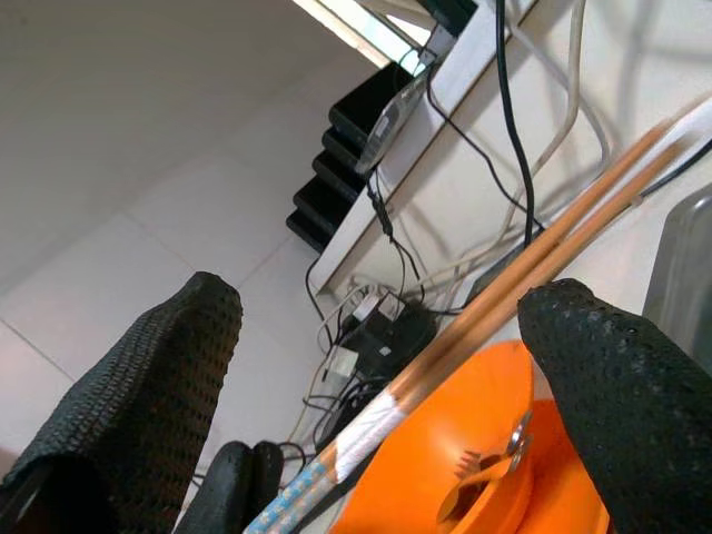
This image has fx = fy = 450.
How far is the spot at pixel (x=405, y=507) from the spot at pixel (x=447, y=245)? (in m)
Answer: About 0.40m, straight-line.
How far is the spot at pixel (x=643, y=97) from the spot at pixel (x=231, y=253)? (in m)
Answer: About 0.75m, straight-line.
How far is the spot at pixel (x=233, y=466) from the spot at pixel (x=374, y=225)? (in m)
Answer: About 0.58m, straight-line.
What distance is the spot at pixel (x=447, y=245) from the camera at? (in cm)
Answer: Its depth is about 67cm.
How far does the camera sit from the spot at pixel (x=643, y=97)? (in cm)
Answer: Estimated at 40cm.
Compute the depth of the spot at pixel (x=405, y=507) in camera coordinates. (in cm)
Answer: It's roughly 35cm from the lens.
